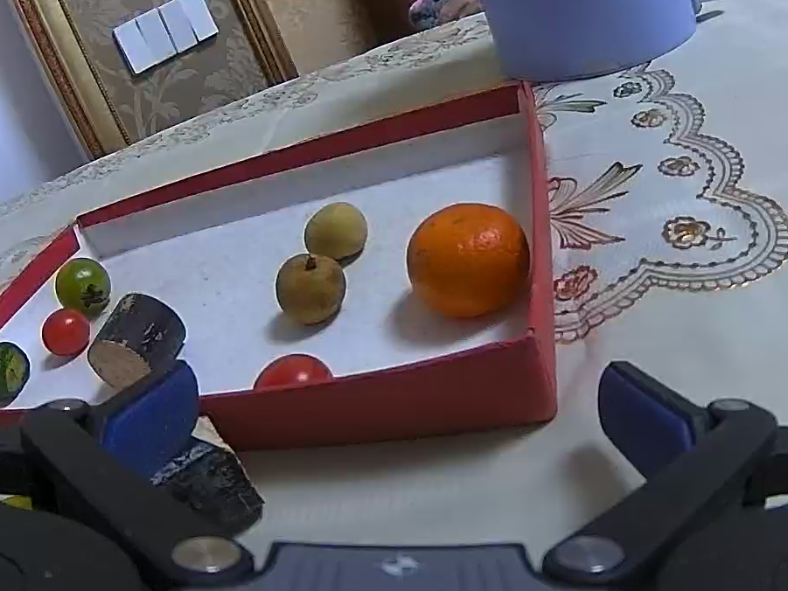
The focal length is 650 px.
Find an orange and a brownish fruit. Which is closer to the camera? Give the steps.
Orange: pixel (467, 260), depth ≈ 22.0 cm
Brownish fruit: pixel (311, 288), depth ≈ 25.3 cm
Depths: 22.0 < 25.3
Answer: orange
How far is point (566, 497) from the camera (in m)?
0.152
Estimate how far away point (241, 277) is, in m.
0.326
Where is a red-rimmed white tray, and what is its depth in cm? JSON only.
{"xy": [205, 244], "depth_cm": 38.0}
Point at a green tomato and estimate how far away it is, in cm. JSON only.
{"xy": [83, 283], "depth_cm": 34.4}
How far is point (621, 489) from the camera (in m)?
0.147
